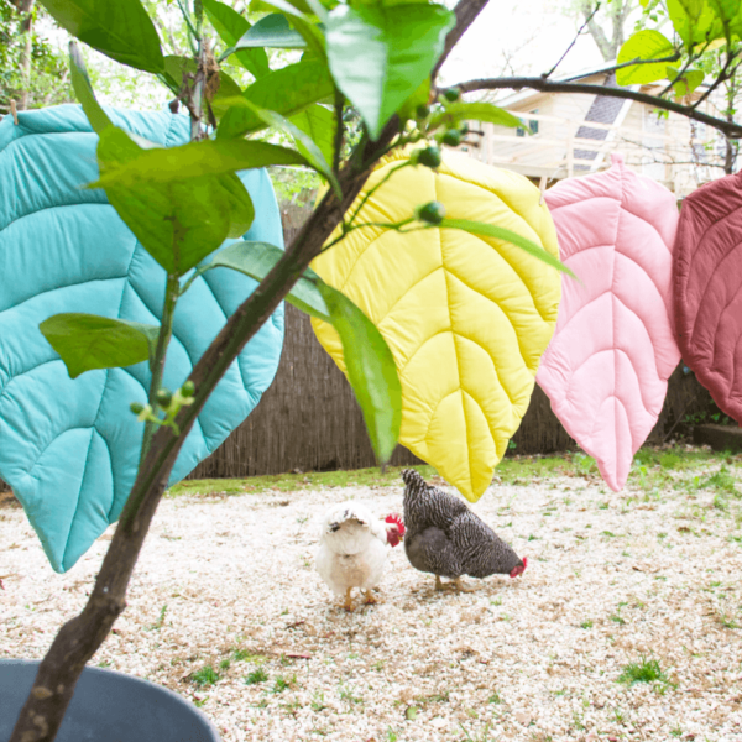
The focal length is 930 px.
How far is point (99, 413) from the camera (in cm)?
143.0
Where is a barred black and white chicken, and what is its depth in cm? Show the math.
Pixel: (452, 537)
Endpoints: (405, 500), (516, 576)
Apparent size = sqrt((516 - 405)^2 + (576 - 500)^2) = 135 px
True size ≈ 38.0 cm
Distance from the camera = focal length * true size / apparent size = 930 * 38.0 / 135 = 261.8 cm
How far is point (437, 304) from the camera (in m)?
1.536
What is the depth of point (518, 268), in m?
1.553
